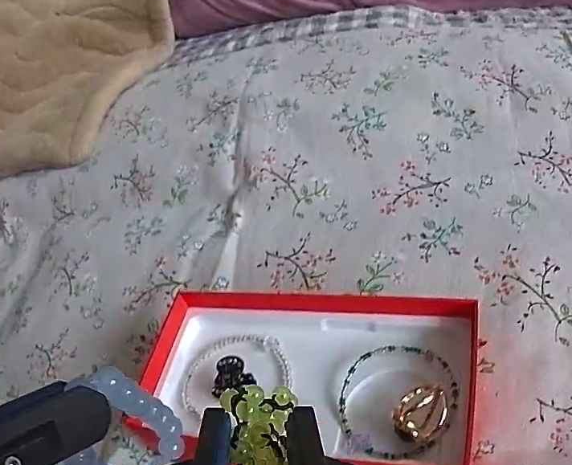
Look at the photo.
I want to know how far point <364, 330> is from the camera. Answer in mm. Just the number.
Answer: 273
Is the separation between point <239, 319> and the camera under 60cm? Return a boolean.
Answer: true
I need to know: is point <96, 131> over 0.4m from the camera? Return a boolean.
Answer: true
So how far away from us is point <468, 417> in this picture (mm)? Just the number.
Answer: 207
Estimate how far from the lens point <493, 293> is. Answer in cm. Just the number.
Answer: 29.9
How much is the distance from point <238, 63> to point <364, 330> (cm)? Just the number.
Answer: 37.4
